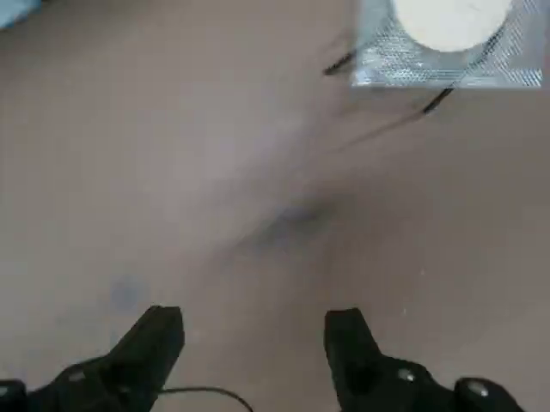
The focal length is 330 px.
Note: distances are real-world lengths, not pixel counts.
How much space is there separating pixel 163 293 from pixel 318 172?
0.223 metres

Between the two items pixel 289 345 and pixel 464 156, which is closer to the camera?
pixel 464 156

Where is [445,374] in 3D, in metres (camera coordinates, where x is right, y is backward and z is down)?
(0.202, -0.396, 0.199)

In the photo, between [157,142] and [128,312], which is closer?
[157,142]

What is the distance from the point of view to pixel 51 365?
0.398 m

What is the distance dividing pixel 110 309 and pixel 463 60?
421 mm

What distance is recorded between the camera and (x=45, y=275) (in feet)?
1.245

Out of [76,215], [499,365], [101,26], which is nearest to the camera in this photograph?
[101,26]

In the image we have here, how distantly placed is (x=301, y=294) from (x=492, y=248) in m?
0.221

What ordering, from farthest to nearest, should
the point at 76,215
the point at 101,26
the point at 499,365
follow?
1. the point at 499,365
2. the point at 76,215
3. the point at 101,26

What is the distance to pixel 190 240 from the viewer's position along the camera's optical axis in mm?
371

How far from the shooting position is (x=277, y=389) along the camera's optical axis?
1.316 ft

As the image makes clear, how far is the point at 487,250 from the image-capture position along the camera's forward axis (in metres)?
0.370

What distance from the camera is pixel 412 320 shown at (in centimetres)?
38.5

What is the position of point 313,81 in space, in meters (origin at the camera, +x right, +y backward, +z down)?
(0.037, -0.343, -0.132)

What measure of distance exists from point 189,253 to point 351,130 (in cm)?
22.2

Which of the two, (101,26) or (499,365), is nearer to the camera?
(101,26)

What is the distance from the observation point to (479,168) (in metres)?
0.355

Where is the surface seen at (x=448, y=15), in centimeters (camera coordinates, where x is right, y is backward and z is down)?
(11.2, -21.7, -12.8)

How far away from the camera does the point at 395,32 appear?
223 mm

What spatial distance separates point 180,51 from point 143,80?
49 mm

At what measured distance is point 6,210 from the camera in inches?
14.47

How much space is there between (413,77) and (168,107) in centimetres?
24.0
